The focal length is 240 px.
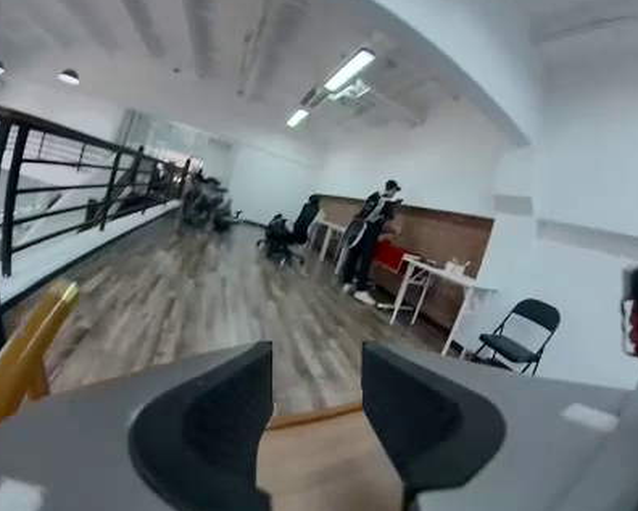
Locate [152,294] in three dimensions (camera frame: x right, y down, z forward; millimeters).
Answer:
(-1245, 317, 1618)

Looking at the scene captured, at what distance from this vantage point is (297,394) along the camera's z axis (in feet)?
4.04

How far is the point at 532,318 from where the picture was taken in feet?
5.23

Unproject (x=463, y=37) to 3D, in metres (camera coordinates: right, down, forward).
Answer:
(0.997, -1.434, 1.117)

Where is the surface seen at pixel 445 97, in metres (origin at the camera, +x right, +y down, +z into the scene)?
(1.852, -2.231, 2.844)

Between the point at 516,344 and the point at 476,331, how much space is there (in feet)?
1.62

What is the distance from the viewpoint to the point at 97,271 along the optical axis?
1.52 metres

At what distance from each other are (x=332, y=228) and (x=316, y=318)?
2.63 meters

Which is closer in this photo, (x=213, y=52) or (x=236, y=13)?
(x=236, y=13)

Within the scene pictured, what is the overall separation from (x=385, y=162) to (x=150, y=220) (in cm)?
402.1

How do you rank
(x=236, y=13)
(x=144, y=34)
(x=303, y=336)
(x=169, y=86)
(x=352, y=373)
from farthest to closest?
1. (x=169, y=86)
2. (x=144, y=34)
3. (x=236, y=13)
4. (x=303, y=336)
5. (x=352, y=373)

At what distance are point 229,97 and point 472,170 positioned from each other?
218.55 inches

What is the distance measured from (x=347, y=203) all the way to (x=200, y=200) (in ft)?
9.43

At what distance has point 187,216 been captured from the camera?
4078mm

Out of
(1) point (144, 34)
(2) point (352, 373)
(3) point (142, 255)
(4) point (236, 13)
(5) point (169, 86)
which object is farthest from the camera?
(5) point (169, 86)

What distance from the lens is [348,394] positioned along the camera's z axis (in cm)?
134.6

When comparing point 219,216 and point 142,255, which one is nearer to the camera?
point 142,255

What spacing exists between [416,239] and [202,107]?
5640mm

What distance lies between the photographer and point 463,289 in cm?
252.7

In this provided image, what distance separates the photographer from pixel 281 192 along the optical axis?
18.329 feet

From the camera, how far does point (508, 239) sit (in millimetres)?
1999

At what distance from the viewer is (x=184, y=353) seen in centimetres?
120.7

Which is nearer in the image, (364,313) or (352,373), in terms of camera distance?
(352,373)
